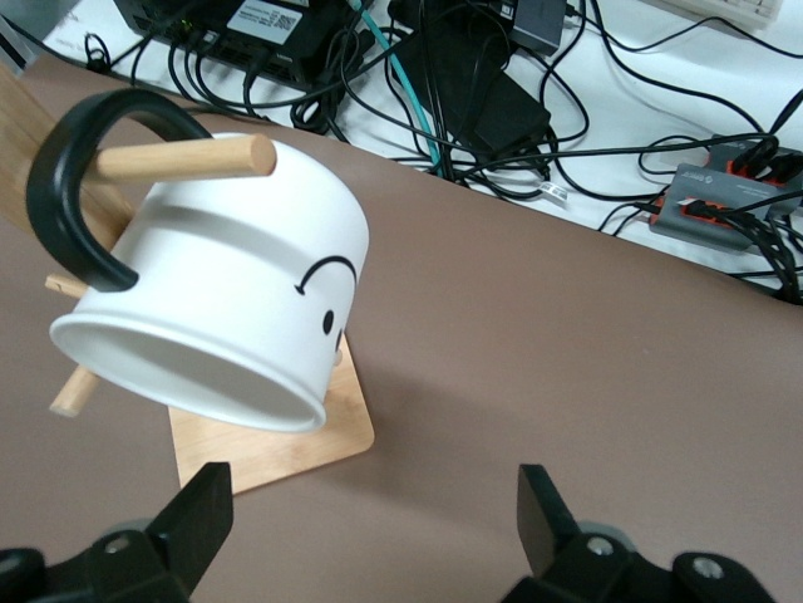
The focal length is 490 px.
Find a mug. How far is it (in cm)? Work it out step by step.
Location: (213, 313)
Opposite edges: (28, 208), (350, 307)
Apparent span = √((350 − 28)² + (307 − 208)²) = 337 px
Real span ≈ 10.3 cm
Depth = focal length × real span / apparent span = 490 × 10.3 / 337 = 15.0 cm
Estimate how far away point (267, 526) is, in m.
0.386
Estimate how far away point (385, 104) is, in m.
0.562
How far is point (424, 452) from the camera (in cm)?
40.9
